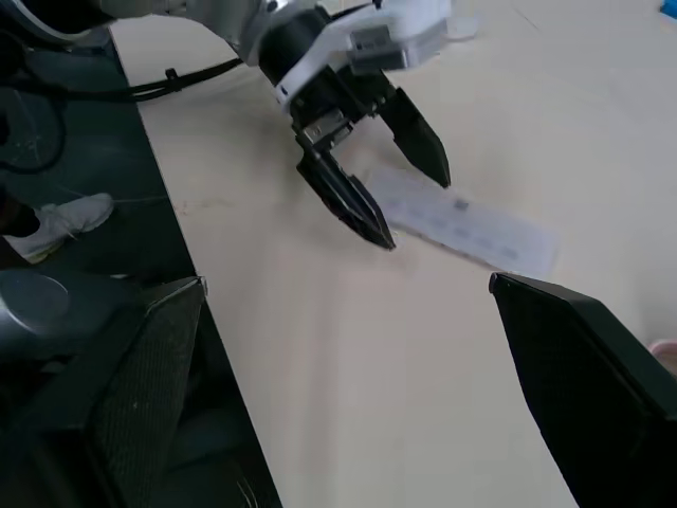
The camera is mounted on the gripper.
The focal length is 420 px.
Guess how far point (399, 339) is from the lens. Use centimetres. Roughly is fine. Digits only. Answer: 25
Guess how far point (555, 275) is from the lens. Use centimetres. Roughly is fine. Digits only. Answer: 27
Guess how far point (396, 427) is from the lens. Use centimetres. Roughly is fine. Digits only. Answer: 23
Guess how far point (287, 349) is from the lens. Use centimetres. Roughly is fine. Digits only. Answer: 25
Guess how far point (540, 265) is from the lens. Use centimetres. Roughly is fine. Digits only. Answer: 27
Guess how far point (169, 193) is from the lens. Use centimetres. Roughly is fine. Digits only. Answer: 31
